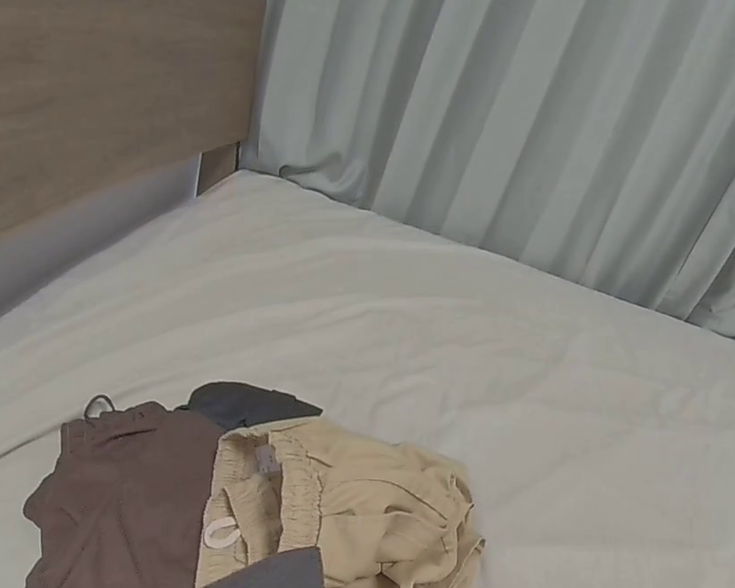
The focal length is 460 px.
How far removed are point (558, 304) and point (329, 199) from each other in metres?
0.698

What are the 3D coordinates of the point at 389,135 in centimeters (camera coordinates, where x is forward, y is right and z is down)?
(127.2, 4.7, -44.0)

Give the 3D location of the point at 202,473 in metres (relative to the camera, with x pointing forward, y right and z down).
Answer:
(0.439, -0.167, 0.167)

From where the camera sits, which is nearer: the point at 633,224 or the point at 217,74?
the point at 217,74

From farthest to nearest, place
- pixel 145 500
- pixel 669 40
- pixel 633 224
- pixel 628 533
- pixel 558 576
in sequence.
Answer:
pixel 633 224
pixel 669 40
pixel 628 533
pixel 558 576
pixel 145 500

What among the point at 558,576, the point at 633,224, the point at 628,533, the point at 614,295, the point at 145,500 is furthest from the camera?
the point at 614,295

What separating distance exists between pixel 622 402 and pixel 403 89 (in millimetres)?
962

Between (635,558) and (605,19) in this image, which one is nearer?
(635,558)

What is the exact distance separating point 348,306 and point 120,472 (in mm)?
505

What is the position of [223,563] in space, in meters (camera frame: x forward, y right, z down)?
(0.354, -0.130, 0.214)

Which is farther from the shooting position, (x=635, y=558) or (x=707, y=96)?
(x=707, y=96)

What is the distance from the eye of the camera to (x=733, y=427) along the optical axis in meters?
0.758

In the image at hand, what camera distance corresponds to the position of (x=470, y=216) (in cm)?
132.8

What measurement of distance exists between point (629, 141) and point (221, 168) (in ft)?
3.750

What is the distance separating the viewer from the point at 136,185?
37.98 inches

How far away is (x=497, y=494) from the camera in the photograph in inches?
21.30

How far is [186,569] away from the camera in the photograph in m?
0.357

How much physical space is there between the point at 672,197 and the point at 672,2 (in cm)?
56.8

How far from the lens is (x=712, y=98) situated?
993 mm

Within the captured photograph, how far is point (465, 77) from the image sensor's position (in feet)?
3.873

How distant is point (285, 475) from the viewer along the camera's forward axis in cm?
35.4

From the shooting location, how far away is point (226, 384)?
56.5 cm

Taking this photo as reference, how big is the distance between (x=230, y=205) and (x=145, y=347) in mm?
545
